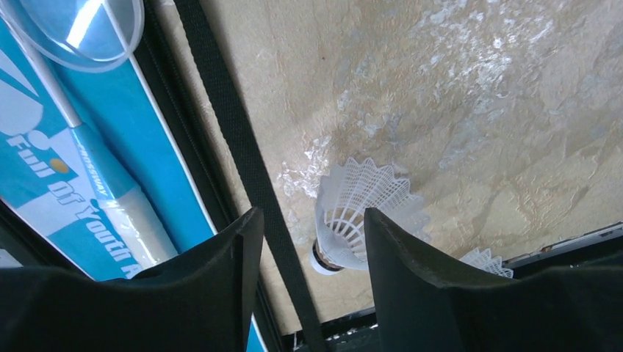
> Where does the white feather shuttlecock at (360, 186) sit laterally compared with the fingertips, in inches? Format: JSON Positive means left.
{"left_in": -1.0}
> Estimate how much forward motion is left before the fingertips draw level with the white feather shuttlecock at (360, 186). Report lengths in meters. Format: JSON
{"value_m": 0.031}
